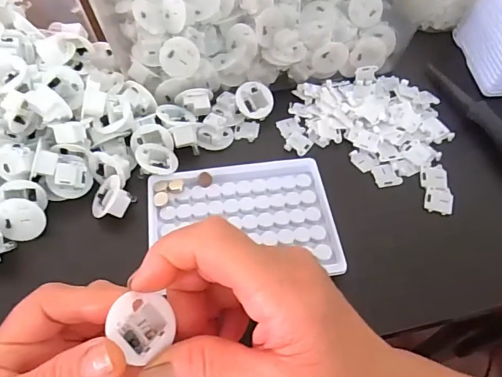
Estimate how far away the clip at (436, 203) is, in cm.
33.2
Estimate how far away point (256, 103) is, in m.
0.370
